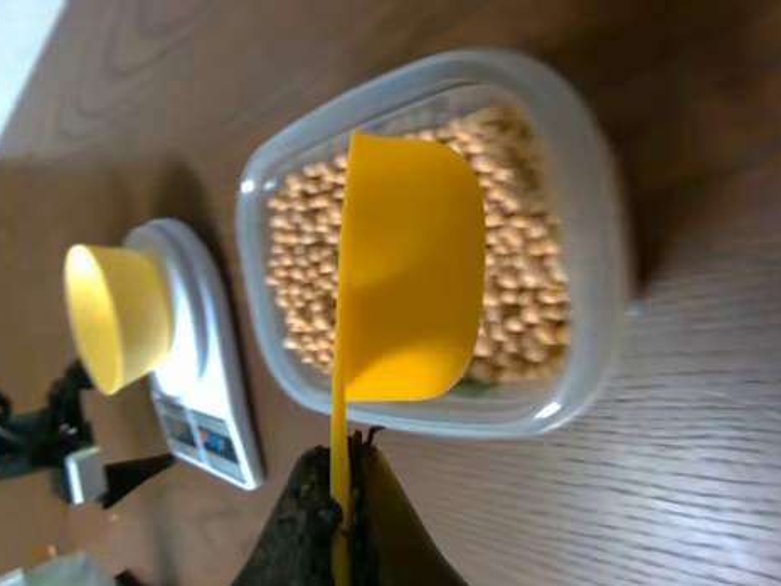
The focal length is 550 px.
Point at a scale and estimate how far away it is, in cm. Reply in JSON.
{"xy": [196, 379], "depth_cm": 43.3}
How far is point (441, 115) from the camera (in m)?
0.18
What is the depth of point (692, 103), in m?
0.17
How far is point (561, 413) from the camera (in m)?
0.15
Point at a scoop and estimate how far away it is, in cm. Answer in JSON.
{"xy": [413, 243], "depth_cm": 11.1}
